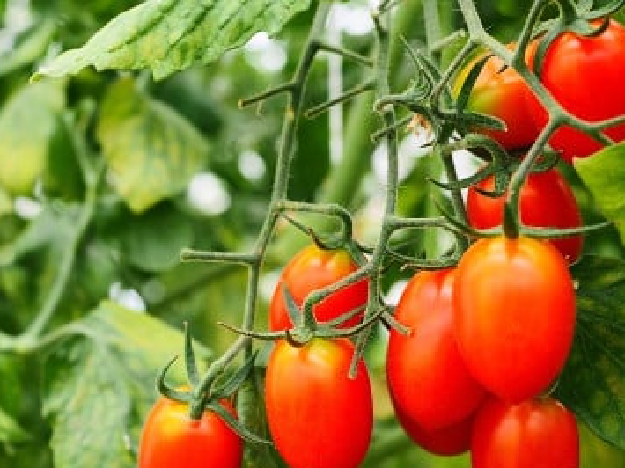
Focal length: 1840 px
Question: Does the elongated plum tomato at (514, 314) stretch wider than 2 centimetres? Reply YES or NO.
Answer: YES

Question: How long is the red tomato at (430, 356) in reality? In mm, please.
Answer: ~42 millimetres

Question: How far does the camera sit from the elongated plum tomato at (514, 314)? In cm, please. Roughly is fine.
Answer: ~46 centimetres

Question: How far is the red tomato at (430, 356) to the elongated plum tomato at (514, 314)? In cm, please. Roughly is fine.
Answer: ~4 centimetres

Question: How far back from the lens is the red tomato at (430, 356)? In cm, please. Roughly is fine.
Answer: ~49 centimetres

